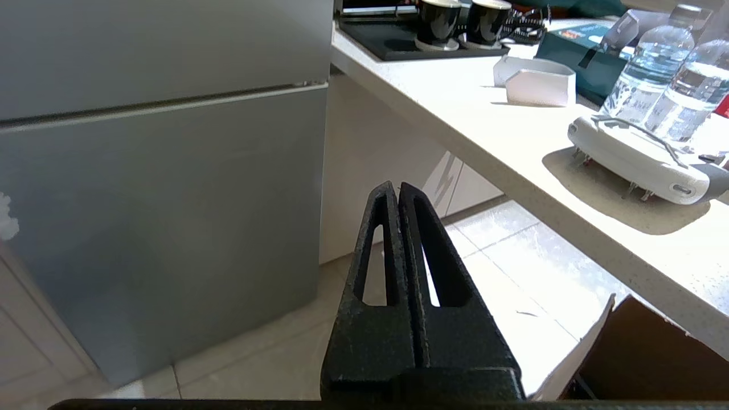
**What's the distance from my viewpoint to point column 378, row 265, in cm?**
139.8 cm

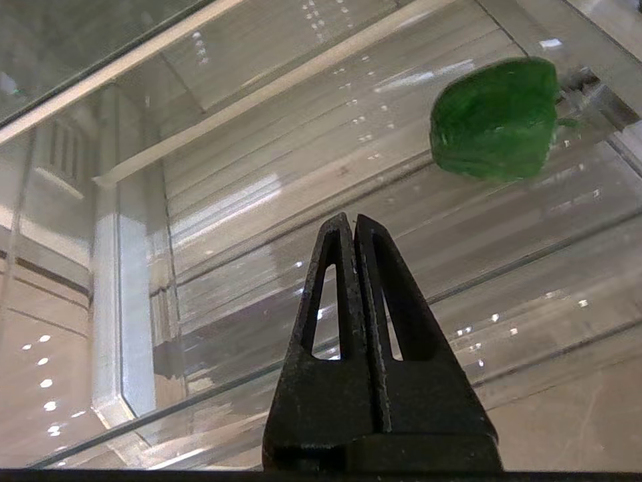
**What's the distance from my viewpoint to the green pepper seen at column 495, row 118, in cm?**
27.1 cm

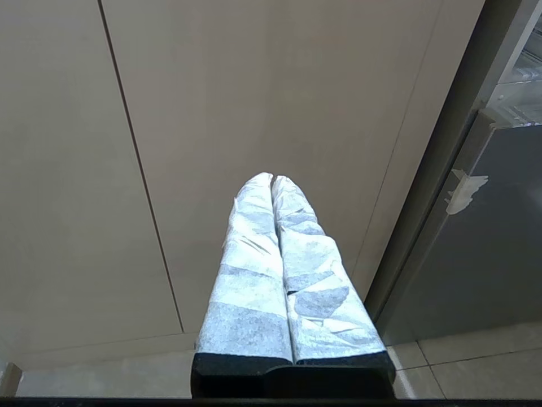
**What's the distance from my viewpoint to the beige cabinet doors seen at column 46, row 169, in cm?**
57.2 cm

